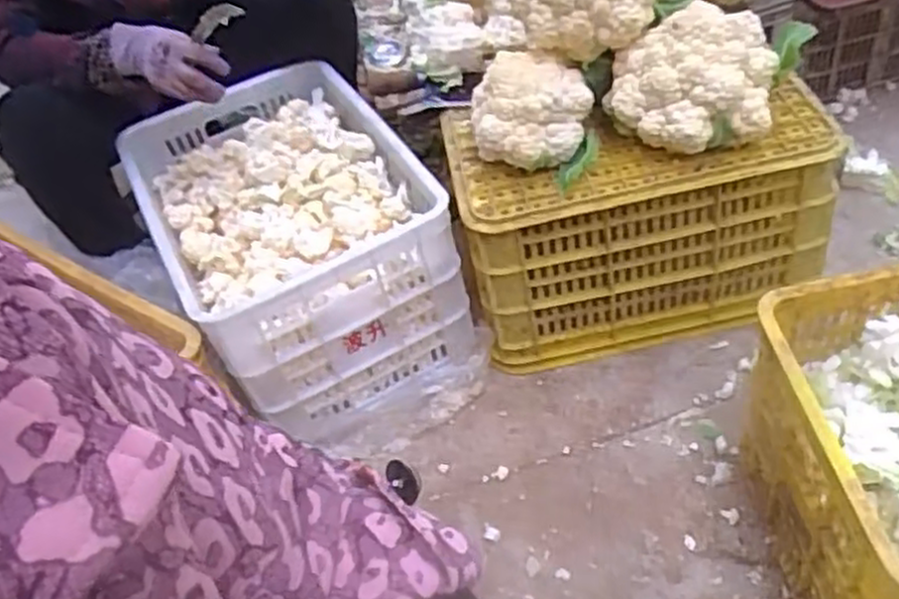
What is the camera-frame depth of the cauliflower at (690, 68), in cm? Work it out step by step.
Opposite edges: (612, 70), (778, 70)
Real size across the view ≈ 21.4 cm
Apparent size = 778 − 612 = 166 px
Focal length ≈ 790 px
Distance from the camera = focal length × real size ÷ apparent size = 790 × 21.4 ÷ 166 = 101.8 cm
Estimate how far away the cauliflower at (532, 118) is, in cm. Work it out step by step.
Opposite edges: (471, 102), (594, 102)
Real size across the view ≈ 16.4 cm
Apparent size = 594 − 471 = 123 px
Distance from the camera = focal length × real size ÷ apparent size = 790 × 16.4 ÷ 123 = 105.3 cm
